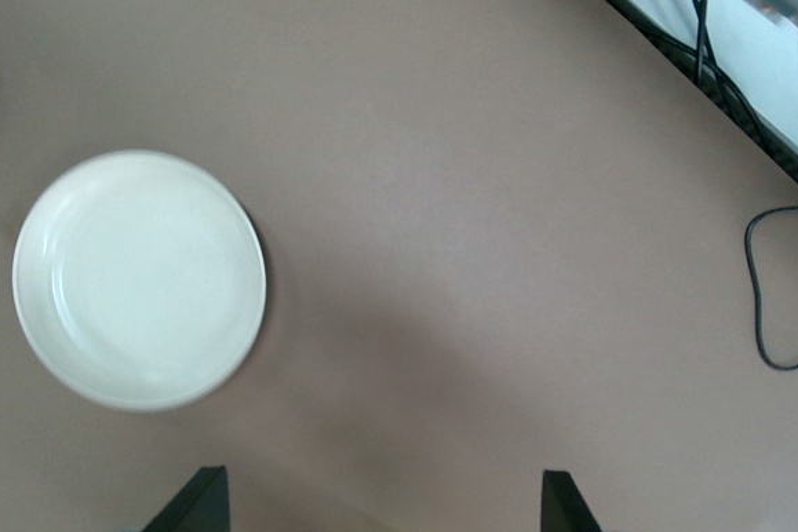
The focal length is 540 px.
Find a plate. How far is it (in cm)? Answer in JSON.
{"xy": [138, 279], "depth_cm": 43.2}
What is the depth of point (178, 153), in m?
0.432
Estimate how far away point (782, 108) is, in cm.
43.1
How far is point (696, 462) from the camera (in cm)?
44.3
